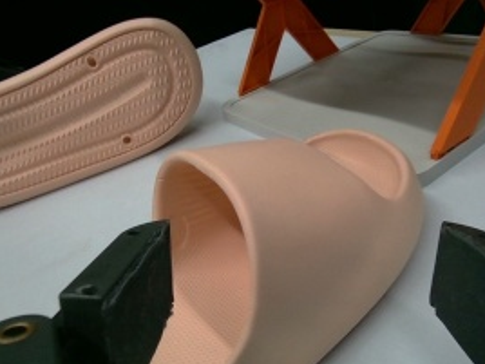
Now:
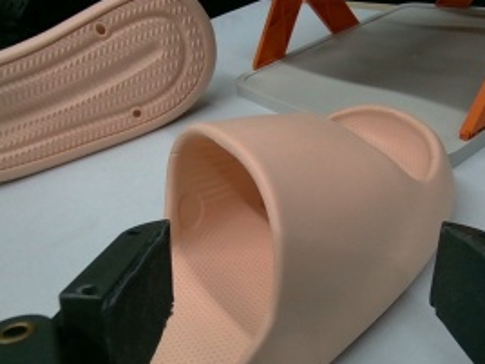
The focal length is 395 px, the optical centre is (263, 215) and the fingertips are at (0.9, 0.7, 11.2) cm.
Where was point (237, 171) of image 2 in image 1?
[219, 194]
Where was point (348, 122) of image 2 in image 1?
[324, 145]
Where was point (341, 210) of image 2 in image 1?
[313, 228]
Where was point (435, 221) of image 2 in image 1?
[405, 236]
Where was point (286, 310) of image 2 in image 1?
[265, 318]
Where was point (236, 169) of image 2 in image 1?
[217, 192]
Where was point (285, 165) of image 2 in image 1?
[259, 188]
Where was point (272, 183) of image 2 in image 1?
[247, 205]
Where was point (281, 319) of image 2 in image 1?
[259, 329]
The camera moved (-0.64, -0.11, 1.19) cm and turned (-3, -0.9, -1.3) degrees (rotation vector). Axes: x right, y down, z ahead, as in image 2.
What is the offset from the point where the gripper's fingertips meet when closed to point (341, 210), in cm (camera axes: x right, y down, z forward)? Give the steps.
In image 1: (313, 228)
Lens distortion: small
Corrected for the turn = (313, 228) rotated by (3, 0.9, 1.3) degrees = (319, 209)
Parallax in x = 319 - 341 = -22 px
Pixels from centre = 319 - 263 = 56 px
Depth = (focal length · move right - pixels from centre · move ahead) / parallax = (395 · (-0.64) - 56 · 1.19) / (-22) = (-252.8 - 66.64) / (-22) = -319.44 / (-22) = 14.5 cm
Right of the camera = (x - centre x) · depth / focal length = (341 - 263) · 14.5 / 395 = 2.9 cm
Down from the camera = (y - centre y) · depth / focal length = (210 - 215) · 14.5 / 395 = -0.2 cm
Offset = (right, down, depth) - fingertips = (2.9, -0.2, 14.5) - (0.9, 0.7, 11.2) = (2.0, -0.9, 3.3) cm
If I closed now, would that point be between the fingertips? no
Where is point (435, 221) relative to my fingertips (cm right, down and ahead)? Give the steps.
In image 1: (405, 236)
Lens distortion: small
Corrected for the turn = (405, 236) rotated by (3, 0.9, 1.3) degrees = (412, 219)
Parallax in x = 412 - 435 = -23 px
Pixels from centre = 412 - 263 = 149 px
Depth = (focal length · move right - pixels from centre · move ahead) / parallax = (395 · (-0.64) - 149 · 1.19) / (-23) = (-252.8 - 177.31) / (-23) = -430.11 / (-23) = 18.7 cm
Right of the camera = (x - centre x) · depth / focal length = (435 - 263) · 18.7 / 395 = 8.1 cm
Down from the camera = (y - centre y) · depth / focal length = (221 - 215) · 18.7 / 395 = 0.3 cm
Offset = (right, down, depth) - fingertips = (8.1, 0.3, 18.7) - (0.9, 0.7, 11.2) = (7.2, -0.4, 7.5) cm
If I closed now, would that point be between the fingertips? no
